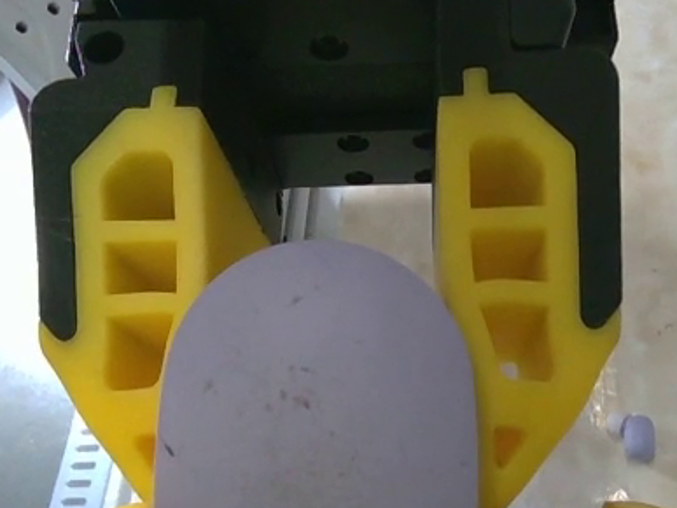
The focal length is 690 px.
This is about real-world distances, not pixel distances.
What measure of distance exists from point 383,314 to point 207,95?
0.049m

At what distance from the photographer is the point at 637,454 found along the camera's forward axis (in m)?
0.317

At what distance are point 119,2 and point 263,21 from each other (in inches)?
0.92

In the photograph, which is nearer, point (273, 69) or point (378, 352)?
point (378, 352)

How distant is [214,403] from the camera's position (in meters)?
0.082

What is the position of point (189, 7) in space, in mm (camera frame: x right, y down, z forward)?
(-24, -40, 115)

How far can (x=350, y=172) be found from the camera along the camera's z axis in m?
0.155

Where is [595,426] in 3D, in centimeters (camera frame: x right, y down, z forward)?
(13.0, 8.8, 33.6)

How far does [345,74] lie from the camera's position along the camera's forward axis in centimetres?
12.8

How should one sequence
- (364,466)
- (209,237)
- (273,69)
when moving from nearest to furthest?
(364,466), (209,237), (273,69)

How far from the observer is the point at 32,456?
46.6 cm

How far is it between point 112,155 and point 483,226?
0.184 ft

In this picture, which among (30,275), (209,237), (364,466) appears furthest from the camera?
(30,275)

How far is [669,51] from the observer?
0.436 meters

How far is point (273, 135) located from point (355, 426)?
81 mm

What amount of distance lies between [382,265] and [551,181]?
2.7 centimetres

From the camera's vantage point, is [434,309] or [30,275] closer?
[434,309]

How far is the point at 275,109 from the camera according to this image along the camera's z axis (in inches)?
5.53

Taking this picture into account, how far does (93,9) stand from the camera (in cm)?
12.1

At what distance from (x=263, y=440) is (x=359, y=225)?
38.7 cm

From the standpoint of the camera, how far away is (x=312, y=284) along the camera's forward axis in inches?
3.34

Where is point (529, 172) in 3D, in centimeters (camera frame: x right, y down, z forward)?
(2.7, -1.2, 9.6)

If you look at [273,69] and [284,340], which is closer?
[284,340]
